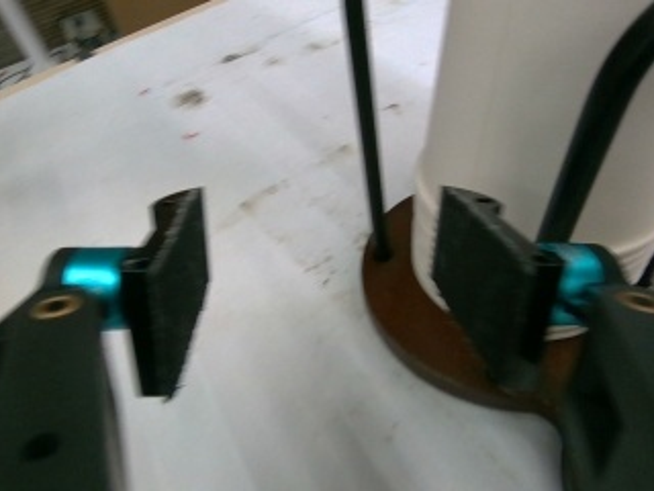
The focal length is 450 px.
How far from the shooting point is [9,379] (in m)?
0.053

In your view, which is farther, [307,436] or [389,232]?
[389,232]

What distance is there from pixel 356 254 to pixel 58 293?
0.496 feet

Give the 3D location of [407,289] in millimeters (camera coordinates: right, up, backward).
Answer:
(31, -17, -177)

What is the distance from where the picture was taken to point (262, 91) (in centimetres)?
32.8

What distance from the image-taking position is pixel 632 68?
7.3cm

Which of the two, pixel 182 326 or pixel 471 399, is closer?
pixel 182 326

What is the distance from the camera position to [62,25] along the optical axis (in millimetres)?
1756

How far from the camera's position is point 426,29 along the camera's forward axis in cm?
36.1

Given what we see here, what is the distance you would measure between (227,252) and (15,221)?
0.505 feet

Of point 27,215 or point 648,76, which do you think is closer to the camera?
point 648,76

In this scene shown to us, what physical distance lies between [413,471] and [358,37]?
13.3 centimetres

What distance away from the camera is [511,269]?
77mm

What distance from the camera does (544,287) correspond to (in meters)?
0.074

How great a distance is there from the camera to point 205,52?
396 millimetres

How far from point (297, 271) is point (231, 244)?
0.040 metres

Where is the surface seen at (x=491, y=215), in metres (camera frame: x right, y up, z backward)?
(0.031, 0.006, -0.088)
